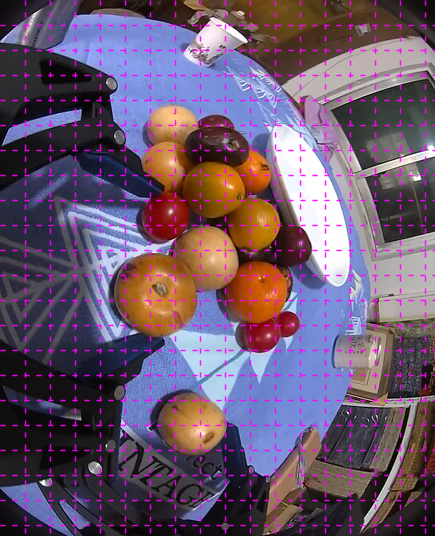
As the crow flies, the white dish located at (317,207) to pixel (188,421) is 0.361 meters.
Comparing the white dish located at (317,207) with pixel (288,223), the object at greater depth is the white dish located at (317,207).
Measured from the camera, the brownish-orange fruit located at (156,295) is 0.093 meters away.
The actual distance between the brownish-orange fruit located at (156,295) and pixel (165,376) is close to 0.065 meters.
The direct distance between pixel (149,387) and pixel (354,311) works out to 0.497 meters.
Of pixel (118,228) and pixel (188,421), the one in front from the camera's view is pixel (188,421).
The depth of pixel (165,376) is 0.119 meters.
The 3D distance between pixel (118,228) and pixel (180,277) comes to 0.055 meters.
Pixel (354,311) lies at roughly 0.416 meters from the camera.
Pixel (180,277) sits 0.103 meters from the camera.
